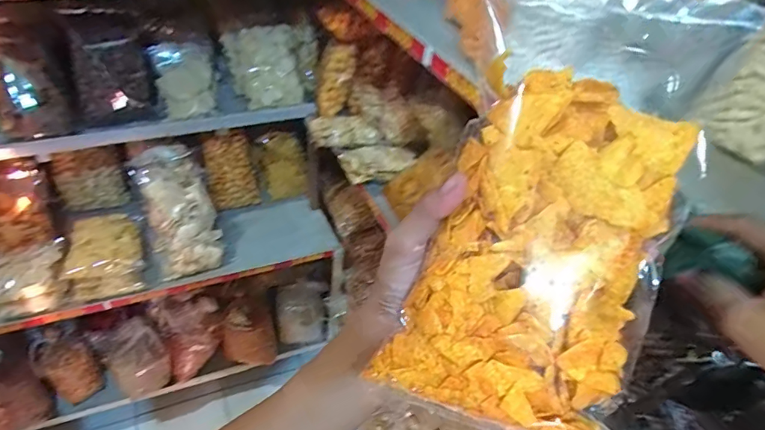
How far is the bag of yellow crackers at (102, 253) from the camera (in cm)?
113.6
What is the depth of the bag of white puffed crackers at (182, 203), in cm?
119.1
